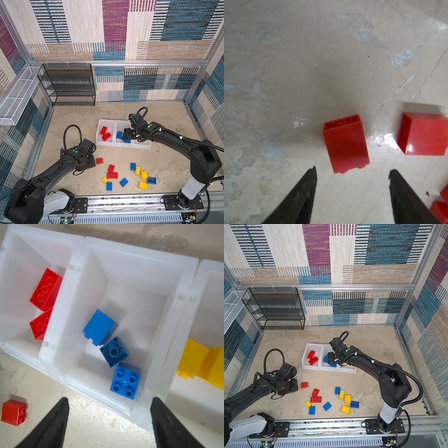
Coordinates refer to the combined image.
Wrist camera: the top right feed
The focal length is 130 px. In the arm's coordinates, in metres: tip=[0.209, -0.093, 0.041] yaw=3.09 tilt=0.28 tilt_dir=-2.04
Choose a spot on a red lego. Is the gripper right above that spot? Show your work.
Red lego: at (345, 143)
Where the gripper would land: (350, 163)
Error right in the picture ≈ -0.004 m
Error up in the picture ≈ 0.018 m
Picture right, in the arm's axes = (cos(yaw), sin(yaw)) = (cos(3.09), sin(3.09)) = (-0.999, 0.052)
Picture up, in the arm's axes = (-sin(yaw), cos(yaw)) = (-0.052, -0.999)
Move = error right × picture right + error up × picture up = -0.004 × (-0.999, 0.052) + 0.018 × (-0.052, -0.999) = (0.003, -0.018) m
Target = tip + move = (0.209, -0.093) + (0.003, -0.018) = (0.212, -0.111) m
Length of the move = √(0.003² + (-0.018)²) = 0.018 m
Lined up (within 0.02 m)? 0.018 < 0.02, so yes
